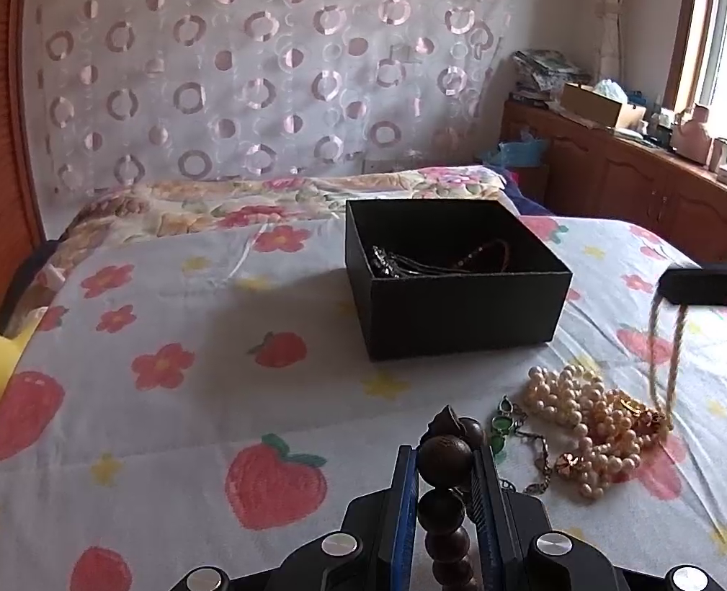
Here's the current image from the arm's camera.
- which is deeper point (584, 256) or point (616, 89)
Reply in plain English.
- My answer is point (616, 89).
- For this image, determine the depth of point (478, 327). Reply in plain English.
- That's 10.4 in.
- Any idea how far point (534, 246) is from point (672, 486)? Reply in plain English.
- That's roughly 7.3 in.
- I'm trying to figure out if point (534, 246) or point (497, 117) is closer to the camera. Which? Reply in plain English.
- Point (534, 246), by the look of it.
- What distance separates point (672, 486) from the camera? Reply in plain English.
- That's 7.0 in.
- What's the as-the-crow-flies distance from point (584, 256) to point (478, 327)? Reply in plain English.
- Just about 8.7 in.
